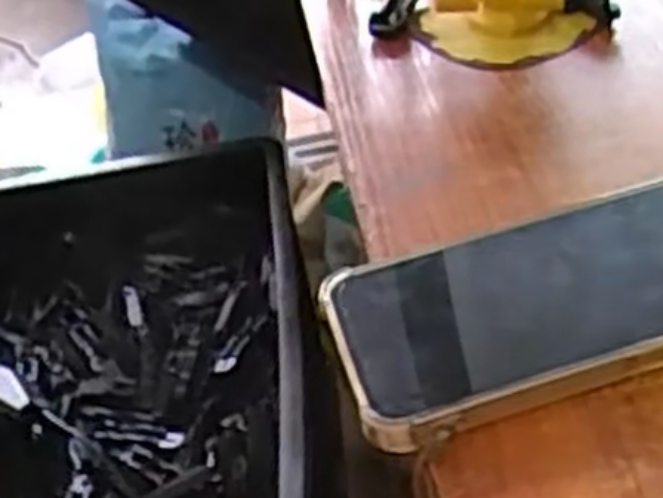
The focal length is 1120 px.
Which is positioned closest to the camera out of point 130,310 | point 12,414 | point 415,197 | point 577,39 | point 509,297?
point 509,297

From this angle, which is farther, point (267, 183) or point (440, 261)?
point (267, 183)

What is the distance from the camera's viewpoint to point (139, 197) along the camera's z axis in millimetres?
1071

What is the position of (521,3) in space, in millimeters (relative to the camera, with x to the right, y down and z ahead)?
(90, -116, 520)

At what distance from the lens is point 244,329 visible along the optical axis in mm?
915

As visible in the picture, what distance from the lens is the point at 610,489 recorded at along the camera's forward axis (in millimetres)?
317

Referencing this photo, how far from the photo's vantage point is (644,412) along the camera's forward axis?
0.339 metres

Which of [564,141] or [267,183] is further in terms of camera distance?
[267,183]

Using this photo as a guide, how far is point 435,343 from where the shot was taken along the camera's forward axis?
14.16 inches

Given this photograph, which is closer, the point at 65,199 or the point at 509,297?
the point at 509,297

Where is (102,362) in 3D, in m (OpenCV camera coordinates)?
(-0.185, 0.092, 0.943)

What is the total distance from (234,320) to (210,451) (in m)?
0.136

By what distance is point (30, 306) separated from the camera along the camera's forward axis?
1.012 metres

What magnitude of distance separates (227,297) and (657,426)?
0.667 m

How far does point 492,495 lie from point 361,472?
775mm

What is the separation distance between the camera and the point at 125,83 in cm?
118.0

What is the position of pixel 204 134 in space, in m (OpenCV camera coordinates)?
(-0.129, -0.118, 1.163)

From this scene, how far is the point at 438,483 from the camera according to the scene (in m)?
0.328

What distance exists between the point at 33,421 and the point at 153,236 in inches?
10.13

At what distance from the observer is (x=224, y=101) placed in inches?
46.54

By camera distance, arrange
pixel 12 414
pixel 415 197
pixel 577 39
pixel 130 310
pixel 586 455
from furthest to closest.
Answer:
1. pixel 130 310
2. pixel 12 414
3. pixel 577 39
4. pixel 415 197
5. pixel 586 455

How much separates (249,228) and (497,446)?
0.723m

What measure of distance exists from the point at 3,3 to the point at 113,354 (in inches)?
60.19
